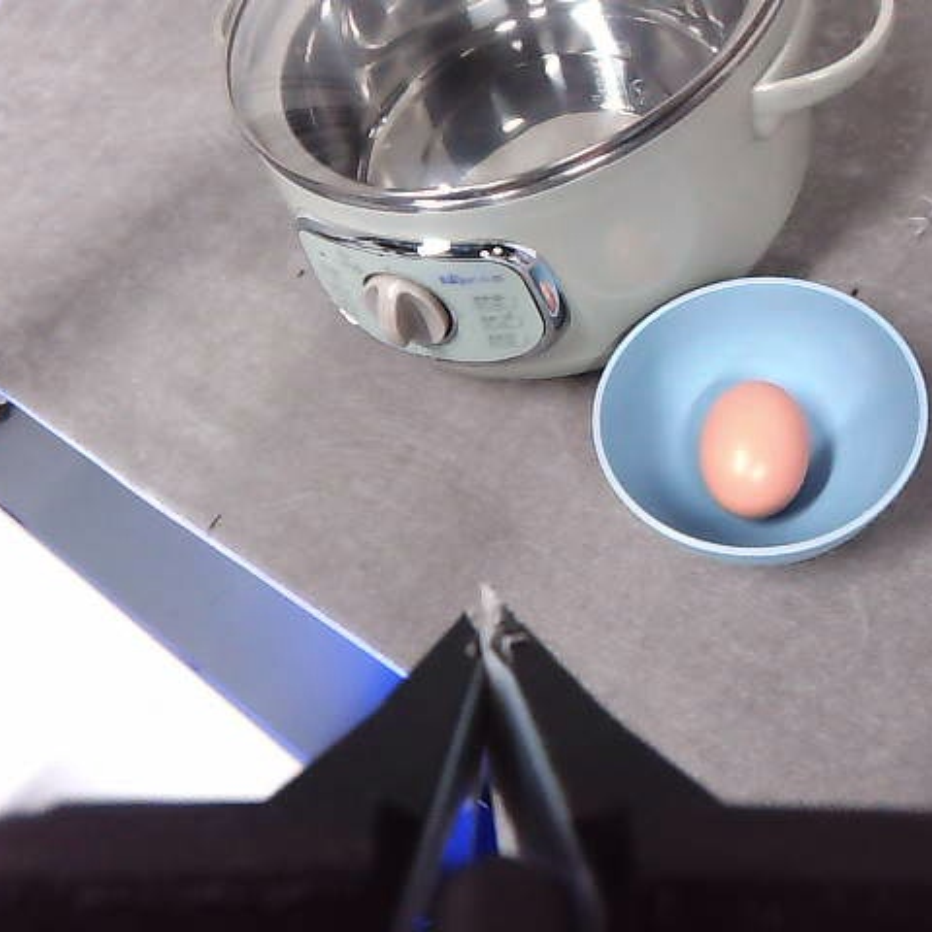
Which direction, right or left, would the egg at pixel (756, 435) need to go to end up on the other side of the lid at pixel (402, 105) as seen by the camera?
left
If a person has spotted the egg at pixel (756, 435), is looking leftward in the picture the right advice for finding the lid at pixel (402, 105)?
yes
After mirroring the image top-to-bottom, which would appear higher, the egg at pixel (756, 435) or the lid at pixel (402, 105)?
the egg
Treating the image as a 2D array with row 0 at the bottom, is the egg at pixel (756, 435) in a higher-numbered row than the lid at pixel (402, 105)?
no
